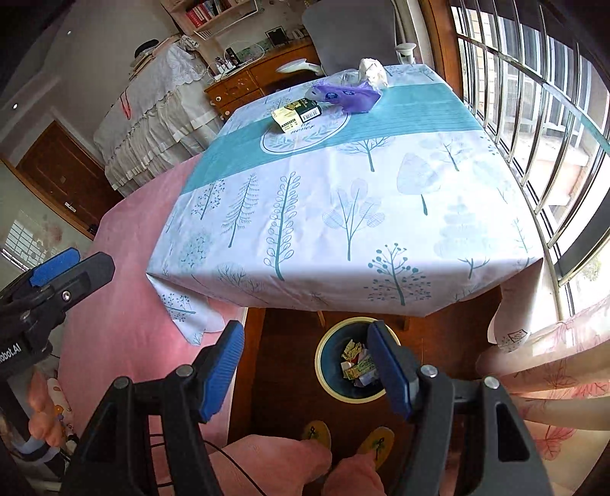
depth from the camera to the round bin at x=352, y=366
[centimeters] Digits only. 72
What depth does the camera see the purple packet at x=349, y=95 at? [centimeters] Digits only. 37
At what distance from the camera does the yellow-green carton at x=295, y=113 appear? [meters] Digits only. 0.41
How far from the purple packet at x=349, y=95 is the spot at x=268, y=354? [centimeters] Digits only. 95
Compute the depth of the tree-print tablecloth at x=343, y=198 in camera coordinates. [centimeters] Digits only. 29
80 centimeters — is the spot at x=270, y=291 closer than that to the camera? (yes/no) yes
